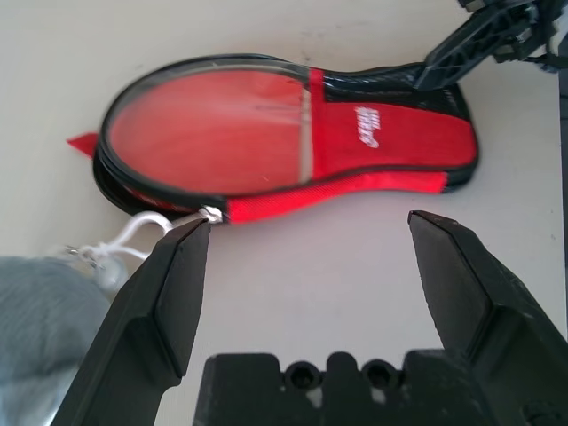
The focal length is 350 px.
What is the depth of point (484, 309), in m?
0.074
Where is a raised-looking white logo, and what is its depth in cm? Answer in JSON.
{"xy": [368, 126], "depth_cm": 26.3}
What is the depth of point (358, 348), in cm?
18.7
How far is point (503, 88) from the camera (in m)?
0.333
